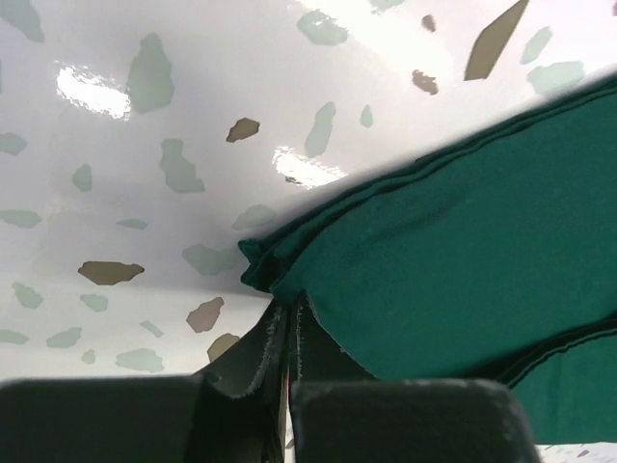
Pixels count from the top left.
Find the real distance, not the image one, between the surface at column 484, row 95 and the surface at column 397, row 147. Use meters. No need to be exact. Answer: approximately 0.03 m
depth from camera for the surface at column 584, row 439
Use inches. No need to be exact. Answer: approximately 11 in
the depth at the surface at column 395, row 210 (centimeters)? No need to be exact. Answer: approximately 14 cm
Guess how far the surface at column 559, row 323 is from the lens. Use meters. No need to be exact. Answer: approximately 0.22 m
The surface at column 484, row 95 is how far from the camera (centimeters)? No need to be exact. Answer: approximately 12 cm
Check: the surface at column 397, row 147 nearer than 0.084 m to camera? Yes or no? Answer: no
